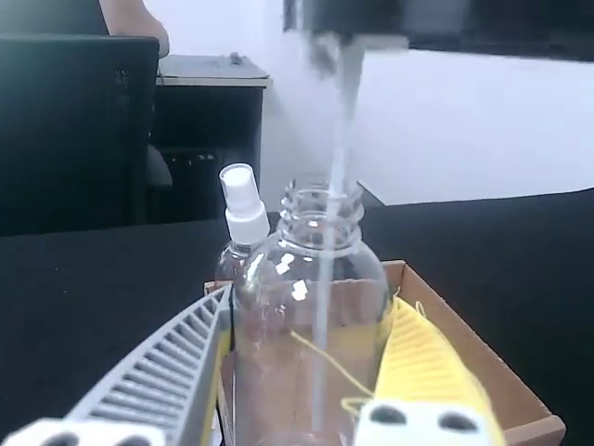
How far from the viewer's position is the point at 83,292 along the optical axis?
344mm

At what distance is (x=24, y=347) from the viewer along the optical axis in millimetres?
288

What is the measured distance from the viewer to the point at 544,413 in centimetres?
21.1

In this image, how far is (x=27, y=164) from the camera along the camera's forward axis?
1.922ft

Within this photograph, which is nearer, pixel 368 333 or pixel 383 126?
pixel 368 333

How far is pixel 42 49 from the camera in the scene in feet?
1.665

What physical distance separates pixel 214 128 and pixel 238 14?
52.0 cm

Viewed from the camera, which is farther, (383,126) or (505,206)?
(383,126)

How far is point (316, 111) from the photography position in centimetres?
176.9

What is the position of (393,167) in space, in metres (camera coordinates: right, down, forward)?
(0.304, -0.140, 1.202)

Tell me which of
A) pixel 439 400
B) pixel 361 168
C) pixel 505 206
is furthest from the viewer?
pixel 361 168

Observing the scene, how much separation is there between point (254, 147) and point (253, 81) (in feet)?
0.865

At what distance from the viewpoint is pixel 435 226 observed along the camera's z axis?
1.601 feet

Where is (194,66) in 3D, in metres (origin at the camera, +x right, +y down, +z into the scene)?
(-0.316, -0.519, 1.461)

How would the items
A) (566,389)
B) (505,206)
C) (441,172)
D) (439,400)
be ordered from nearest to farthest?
(439,400) → (566,389) → (505,206) → (441,172)

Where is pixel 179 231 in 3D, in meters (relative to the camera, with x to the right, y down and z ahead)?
(-0.111, 0.015, 0.439)

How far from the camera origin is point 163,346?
95mm

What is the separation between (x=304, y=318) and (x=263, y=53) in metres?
1.764

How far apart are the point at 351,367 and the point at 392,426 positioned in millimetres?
29

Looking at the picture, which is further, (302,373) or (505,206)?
(505,206)

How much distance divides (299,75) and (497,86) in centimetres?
105.2

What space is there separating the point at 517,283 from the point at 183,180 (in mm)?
1280

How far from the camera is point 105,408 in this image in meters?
0.079
